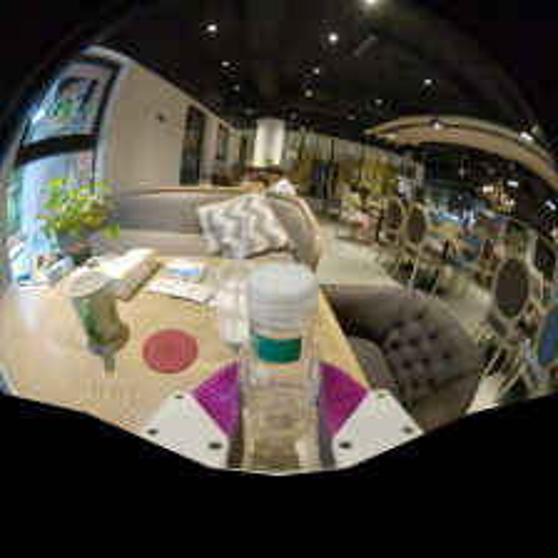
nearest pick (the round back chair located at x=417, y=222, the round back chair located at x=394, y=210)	The round back chair located at x=417, y=222
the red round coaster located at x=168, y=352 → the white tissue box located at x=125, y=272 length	21 cm
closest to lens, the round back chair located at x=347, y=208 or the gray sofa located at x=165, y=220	The gray sofa
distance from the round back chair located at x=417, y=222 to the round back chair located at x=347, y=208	181 cm
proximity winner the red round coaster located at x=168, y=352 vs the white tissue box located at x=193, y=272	The red round coaster
